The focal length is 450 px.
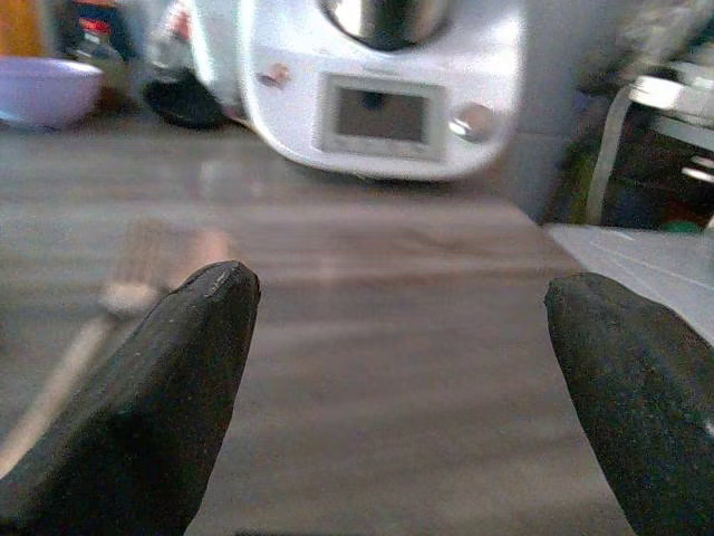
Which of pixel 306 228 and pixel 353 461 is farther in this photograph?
pixel 306 228

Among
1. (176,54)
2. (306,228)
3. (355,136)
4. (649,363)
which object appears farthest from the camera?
(176,54)

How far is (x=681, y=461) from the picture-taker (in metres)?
0.061

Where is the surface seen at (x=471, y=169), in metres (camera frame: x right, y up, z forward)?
(0.113, 0.090, 0.444)

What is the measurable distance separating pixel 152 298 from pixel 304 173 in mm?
262

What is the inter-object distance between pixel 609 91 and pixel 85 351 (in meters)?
0.658

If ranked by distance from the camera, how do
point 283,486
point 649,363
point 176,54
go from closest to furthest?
point 649,363 < point 283,486 < point 176,54

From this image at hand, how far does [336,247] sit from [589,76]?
522mm

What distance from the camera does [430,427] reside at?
19.0 cm

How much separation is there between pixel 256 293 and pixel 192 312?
31 millimetres

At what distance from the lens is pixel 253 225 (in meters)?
0.348

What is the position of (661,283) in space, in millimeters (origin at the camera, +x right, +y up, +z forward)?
(235, -17, 347)

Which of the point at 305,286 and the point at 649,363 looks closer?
the point at 649,363

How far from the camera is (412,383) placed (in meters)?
0.212

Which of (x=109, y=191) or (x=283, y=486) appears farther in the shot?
(x=109, y=191)

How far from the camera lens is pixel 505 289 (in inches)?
11.84

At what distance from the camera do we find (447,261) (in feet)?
1.077

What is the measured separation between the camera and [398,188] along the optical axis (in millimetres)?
457

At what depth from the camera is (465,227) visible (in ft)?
1.277

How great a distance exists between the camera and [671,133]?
533mm

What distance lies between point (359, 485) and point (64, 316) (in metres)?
0.170

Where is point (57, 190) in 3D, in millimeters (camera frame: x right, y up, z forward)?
(-245, 58, 368)

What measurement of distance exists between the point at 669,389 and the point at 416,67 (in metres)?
0.456
